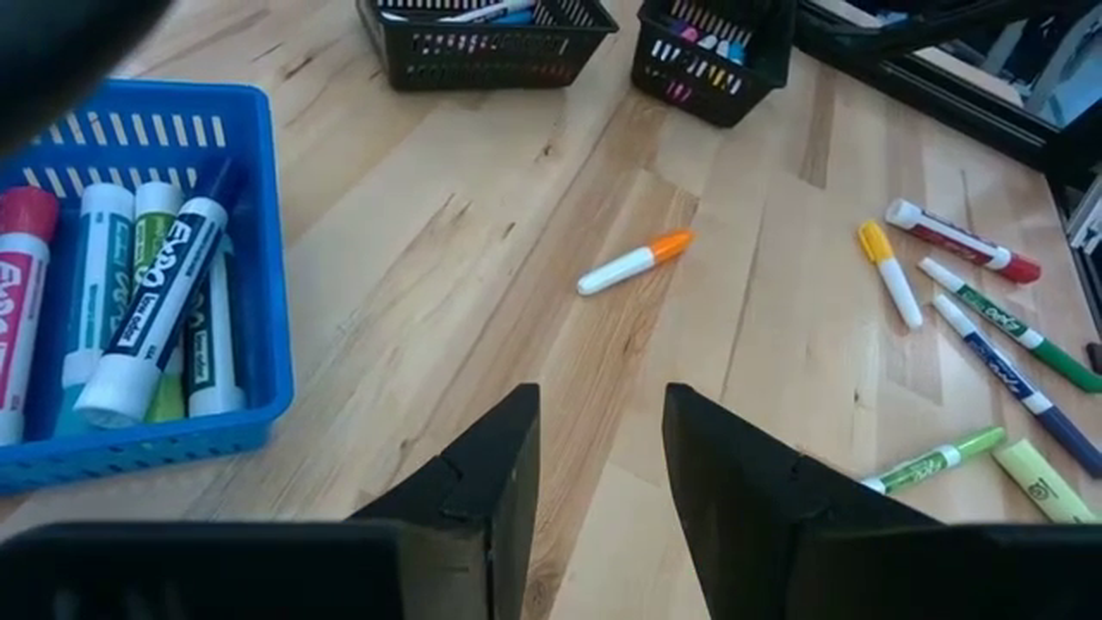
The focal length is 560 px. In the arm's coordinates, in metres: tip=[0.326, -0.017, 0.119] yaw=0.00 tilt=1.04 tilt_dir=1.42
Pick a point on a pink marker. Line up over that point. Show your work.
Pink marker: at (28, 205)
Spot straight below the gripper: (497, 576)
Offset right in the picture ≈ -0.201 m
Offset up in the picture ≈ 0.116 m
Picture right, in the arm's axes = (cos(yaw), sin(yaw)) = (cos(0.00), sin(0.00)) = (1.000, 0.000)
Picture up, in the arm's axes = (-sin(yaw), cos(yaw)) = (0.000, 1.000)
Move = offset right * picture right + offset up * picture up = -0.201 * (1.000, 0.000) + 0.116 * (0.000, 1.000) = (-0.201, 0.116) m
Goal = tip + move = (0.326, -0.017) + (-0.201, 0.116) = (0.125, 0.099) m
Length of the move = sqrt((-0.201)^2 + 0.116^2) = 0.232 m
Already lined up (within 0.02 m)? 0.232 >= 0.02, so no
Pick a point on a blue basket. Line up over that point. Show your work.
Blue basket: at (140, 136)
Spot straight below the gripper: (497, 576)
Offset right in the picture ≈ -0.169 m
Offset up in the picture ≈ 0.147 m
Picture right, in the arm's axes = (cos(yaw), sin(yaw)) = (cos(0.00), sin(0.00)) = (1.000, 0.000)
Picture up, in the arm's axes = (-sin(yaw), cos(yaw)) = (0.000, 1.000)
Move = offset right * picture right + offset up * picture up = -0.169 * (1.000, 0.000) + 0.147 * (0.000, 1.000) = (-0.169, 0.147) m
Goal = tip + move = (0.326, -0.017) + (-0.169, 0.147) = (0.157, 0.130) m
Length of the move = sqrt((-0.169)^2 + 0.147^2) = 0.224 m
Already lined up (within 0.02 m)? 0.224 >= 0.02, so no
